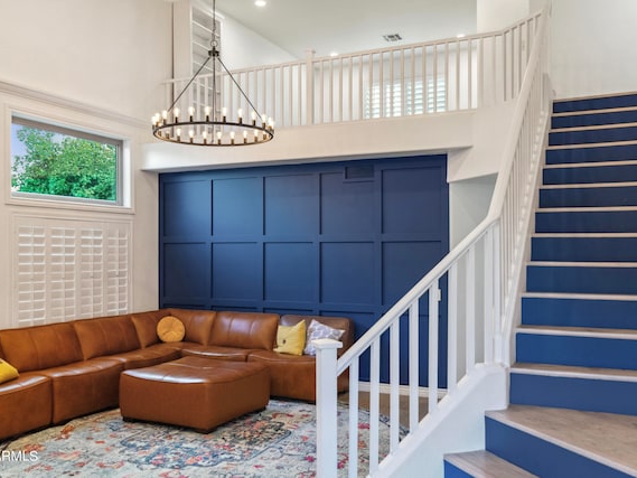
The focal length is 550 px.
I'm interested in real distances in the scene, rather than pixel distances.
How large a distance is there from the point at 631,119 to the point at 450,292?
2899 mm

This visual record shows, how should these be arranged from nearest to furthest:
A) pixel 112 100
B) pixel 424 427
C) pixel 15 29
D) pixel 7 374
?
1. pixel 424 427
2. pixel 7 374
3. pixel 15 29
4. pixel 112 100

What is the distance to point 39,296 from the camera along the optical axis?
5423 mm

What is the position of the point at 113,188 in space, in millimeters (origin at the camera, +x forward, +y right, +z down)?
(6487, -2441, -600)

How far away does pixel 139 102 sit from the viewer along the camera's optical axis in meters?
6.55

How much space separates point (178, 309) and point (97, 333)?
122 cm

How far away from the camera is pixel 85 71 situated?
5.88m

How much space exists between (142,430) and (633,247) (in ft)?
12.6

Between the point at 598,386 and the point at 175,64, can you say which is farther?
the point at 175,64

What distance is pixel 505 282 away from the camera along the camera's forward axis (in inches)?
116

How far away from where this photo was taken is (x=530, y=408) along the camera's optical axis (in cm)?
270

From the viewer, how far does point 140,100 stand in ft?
21.5

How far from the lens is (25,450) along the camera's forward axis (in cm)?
402

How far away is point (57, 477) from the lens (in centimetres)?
352

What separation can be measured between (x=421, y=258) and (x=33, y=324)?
3.96 meters

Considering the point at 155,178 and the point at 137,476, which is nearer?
the point at 137,476

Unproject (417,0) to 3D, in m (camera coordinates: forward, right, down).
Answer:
(7.43, 1.34, -3.25)

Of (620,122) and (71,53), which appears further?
(71,53)

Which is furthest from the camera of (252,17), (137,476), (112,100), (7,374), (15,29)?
(252,17)

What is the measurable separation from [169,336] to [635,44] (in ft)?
20.1

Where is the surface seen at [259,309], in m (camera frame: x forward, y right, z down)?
(6.48, -0.71, 0.84)

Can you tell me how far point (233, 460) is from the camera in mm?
3790

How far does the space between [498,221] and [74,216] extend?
4618mm
